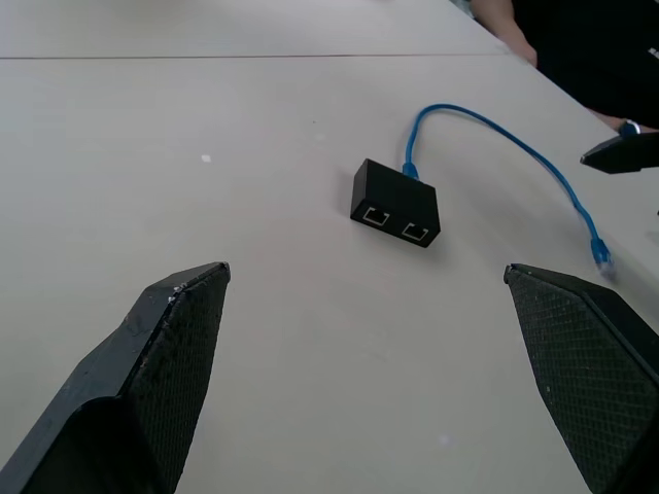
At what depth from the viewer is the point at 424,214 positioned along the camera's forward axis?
0.254 metres

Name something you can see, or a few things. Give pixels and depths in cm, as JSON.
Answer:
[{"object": "table", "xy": [505, 226], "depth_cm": 31.9}]

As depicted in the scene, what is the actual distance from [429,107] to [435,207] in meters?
0.168

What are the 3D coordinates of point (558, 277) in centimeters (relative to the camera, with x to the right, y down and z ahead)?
(4.7, 0.6, 8.4)

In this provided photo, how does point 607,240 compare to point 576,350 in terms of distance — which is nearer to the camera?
point 576,350

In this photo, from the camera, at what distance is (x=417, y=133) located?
13.85 inches

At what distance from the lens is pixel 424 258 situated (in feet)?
0.846

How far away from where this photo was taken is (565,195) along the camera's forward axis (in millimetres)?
402

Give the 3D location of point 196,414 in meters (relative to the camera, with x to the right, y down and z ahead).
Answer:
(-0.025, 0.032, 0.077)

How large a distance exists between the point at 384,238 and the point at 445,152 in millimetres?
140

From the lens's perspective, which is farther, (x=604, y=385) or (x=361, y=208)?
(x=361, y=208)

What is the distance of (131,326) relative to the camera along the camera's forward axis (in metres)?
0.066

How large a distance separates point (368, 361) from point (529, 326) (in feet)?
0.341

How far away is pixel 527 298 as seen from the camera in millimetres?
93

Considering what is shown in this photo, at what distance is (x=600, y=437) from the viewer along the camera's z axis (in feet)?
0.218

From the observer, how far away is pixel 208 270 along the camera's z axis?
9.2cm

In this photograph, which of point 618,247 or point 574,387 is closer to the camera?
point 574,387
